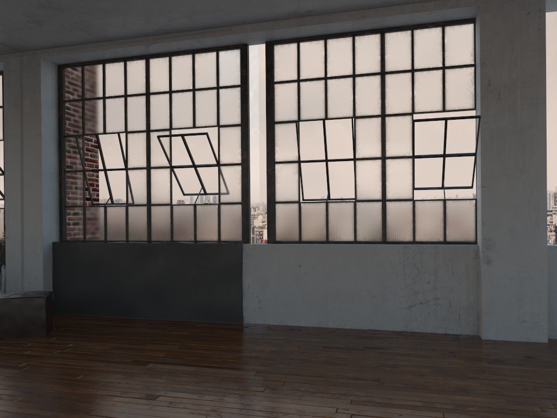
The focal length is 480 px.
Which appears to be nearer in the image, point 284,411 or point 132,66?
point 284,411

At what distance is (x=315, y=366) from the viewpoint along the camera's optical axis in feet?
12.4

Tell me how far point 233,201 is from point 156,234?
107 cm

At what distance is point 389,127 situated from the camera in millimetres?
5114

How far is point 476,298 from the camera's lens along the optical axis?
15.6ft

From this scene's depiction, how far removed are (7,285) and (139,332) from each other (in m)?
2.26

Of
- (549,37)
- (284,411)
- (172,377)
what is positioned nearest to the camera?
(284,411)

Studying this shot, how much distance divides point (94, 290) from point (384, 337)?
11.5ft

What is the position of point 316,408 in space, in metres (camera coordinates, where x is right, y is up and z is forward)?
(0.23, -1.14, 2.95)

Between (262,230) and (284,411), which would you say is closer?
(284,411)

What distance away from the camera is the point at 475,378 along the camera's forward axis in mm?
3469

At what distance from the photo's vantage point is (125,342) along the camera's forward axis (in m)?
4.59

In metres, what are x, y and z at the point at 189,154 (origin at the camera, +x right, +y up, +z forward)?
(-1.03, 0.79, 5.58)

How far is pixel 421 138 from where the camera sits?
16.0ft

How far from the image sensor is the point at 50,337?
4.83m

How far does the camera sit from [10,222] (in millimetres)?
6041

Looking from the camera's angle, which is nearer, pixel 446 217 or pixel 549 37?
pixel 446 217

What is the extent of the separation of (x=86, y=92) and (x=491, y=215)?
496cm

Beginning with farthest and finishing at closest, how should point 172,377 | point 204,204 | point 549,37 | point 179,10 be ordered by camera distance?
point 549,37 → point 204,204 → point 179,10 → point 172,377

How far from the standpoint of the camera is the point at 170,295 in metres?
5.63

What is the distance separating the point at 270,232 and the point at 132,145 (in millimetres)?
2064

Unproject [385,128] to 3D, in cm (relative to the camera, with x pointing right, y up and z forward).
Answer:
(113, 100, 511)

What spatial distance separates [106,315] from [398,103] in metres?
4.20
